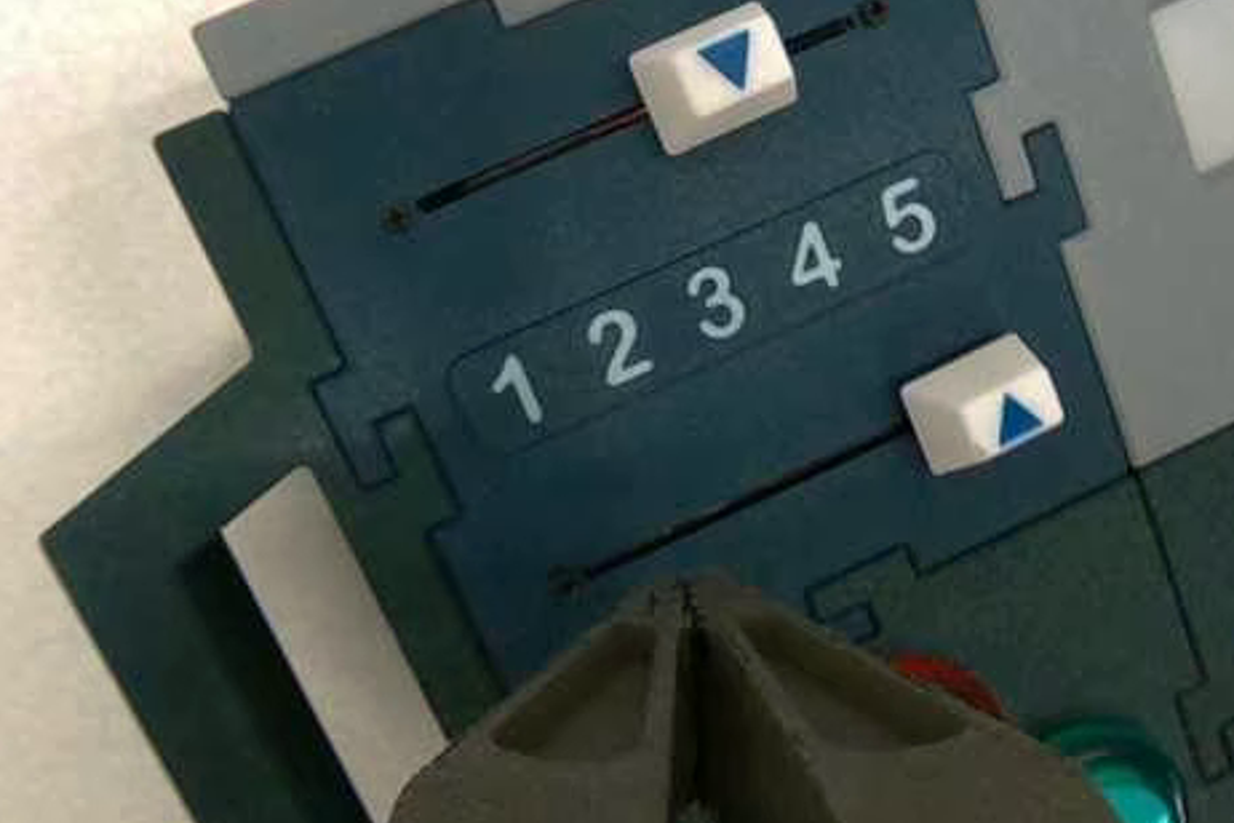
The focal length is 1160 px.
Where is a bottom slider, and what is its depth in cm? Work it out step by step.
Pixel: (984, 407)
Edges: (918, 437), (1049, 371)
Span in the image = √((1049 − 918)² + (437 − 371)²) = 147 px
Actual span ≈ 1.9 cm
Depth = focal length × actual span ÷ span in the image = 1160 × 1.9 ÷ 147 = 15.0 cm
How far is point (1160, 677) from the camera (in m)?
0.180
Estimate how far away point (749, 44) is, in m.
0.141
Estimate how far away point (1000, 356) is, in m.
0.160
